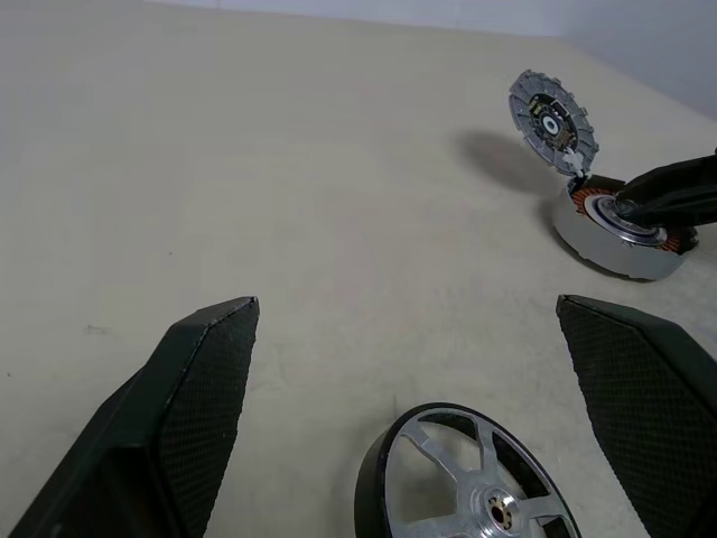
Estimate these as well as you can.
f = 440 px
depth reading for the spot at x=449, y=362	192 mm
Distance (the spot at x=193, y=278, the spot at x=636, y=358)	165 mm
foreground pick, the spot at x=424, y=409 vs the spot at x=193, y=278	The spot at x=424, y=409
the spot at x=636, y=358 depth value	75 mm
